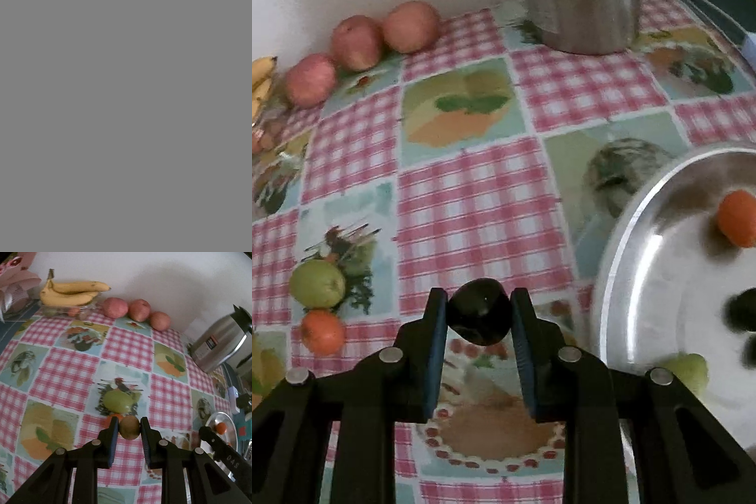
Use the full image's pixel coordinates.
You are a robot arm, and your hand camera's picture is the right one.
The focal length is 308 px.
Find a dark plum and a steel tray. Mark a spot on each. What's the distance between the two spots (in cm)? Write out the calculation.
Dark plum: at (478, 318), depth ≈ 10.9 cm
Steel tray: at (637, 235), depth ≈ 16.3 cm
Offset in the image plane ≈ 9.8 cm
Depth offset = 16.3 - 10.9 = 5.4 cm
Straight-line distance = sqrt(offset in the image plane^2 + depth offset^2) = sqrt(9.8^2 + 5.4^2) = 11.2 cm
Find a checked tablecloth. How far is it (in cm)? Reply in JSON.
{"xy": [477, 195], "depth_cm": 23.2}
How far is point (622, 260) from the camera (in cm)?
15.6
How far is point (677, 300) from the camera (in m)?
0.159
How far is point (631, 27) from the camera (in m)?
0.234
